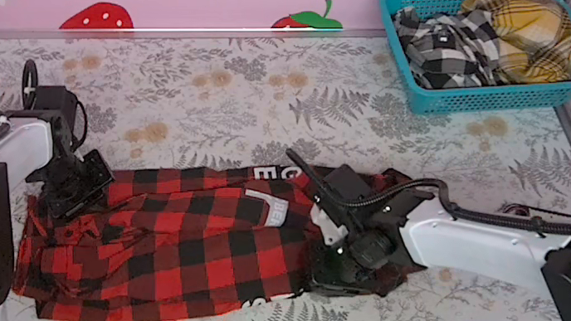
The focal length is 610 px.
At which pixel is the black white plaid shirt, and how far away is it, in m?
(444, 51), 1.069 m
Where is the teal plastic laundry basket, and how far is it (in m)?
(461, 47), 1.086 m
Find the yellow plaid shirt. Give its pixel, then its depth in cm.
(534, 35), 108.8 cm
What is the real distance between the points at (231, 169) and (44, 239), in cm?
32.3
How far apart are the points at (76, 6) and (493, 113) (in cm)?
82.3
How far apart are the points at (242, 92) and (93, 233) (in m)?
0.386
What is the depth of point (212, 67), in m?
1.180
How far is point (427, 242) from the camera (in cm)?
63.2
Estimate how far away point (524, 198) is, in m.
1.000
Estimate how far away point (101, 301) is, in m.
0.870
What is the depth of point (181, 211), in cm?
93.0
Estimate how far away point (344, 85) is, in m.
1.157
